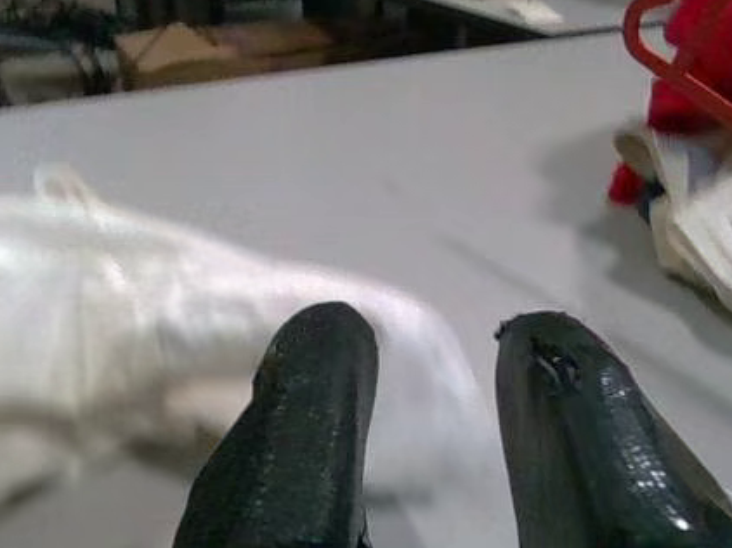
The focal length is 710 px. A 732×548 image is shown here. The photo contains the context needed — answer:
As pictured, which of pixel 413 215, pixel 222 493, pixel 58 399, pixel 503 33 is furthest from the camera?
pixel 503 33

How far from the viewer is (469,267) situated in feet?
1.21

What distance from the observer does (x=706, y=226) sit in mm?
321

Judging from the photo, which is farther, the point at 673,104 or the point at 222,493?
the point at 673,104

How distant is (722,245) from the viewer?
31.4cm

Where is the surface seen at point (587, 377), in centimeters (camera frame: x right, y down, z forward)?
(2.4, 1.1, 7.5)

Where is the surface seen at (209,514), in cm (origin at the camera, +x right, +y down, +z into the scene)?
(-1.4, 2.1, 6.3)

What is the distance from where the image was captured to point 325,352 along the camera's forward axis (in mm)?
81

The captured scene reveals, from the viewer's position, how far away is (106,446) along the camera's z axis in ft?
0.77

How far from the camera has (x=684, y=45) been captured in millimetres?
346

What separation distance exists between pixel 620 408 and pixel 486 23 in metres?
0.90

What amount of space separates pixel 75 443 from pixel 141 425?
0.070 ft

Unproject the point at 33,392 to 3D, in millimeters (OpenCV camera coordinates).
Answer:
(-95, 34, 203)

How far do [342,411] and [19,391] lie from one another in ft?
0.53

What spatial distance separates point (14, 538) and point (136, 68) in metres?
1.10

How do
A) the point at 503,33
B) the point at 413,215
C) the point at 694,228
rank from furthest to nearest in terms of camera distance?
the point at 503,33
the point at 413,215
the point at 694,228

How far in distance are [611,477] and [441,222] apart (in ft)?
1.16

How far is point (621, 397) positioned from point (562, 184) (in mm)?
405

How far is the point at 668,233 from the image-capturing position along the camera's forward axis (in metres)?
0.34

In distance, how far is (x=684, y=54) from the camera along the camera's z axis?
34.4cm

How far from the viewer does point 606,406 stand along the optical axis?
70 mm

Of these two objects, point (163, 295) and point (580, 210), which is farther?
point (580, 210)
